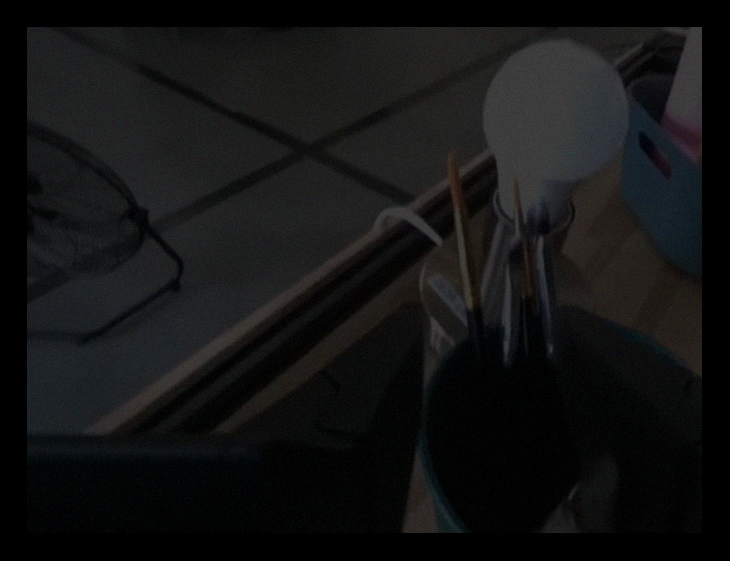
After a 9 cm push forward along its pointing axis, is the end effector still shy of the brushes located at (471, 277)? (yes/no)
No
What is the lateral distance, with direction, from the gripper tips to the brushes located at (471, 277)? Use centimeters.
Left 0.3 cm
